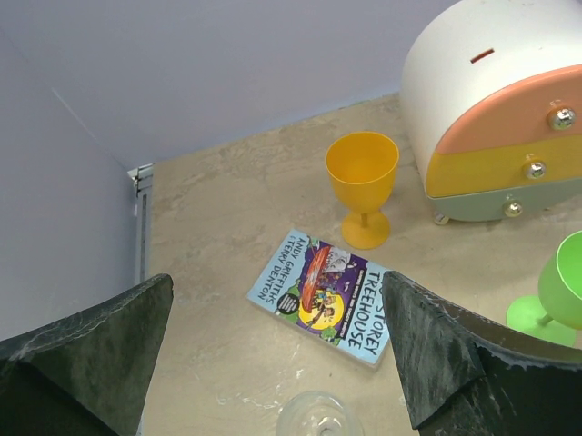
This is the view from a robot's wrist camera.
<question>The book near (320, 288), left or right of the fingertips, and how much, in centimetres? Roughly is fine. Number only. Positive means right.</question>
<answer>+4</answer>
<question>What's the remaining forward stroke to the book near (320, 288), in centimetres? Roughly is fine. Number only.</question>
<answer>18</answer>
